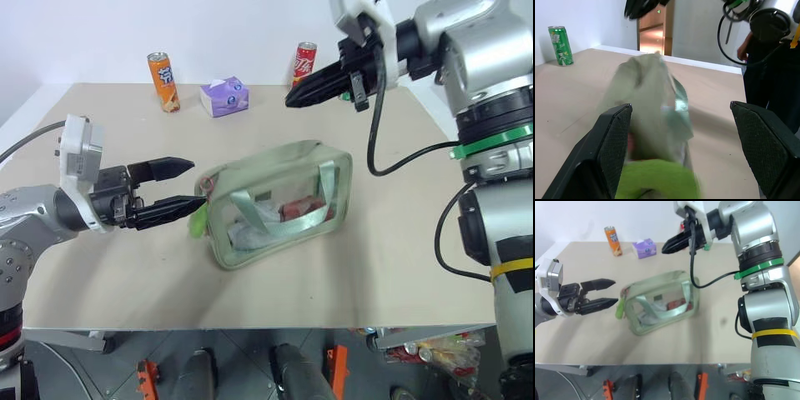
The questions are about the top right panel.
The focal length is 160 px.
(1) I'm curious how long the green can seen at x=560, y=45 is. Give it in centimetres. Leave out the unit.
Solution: 13.5
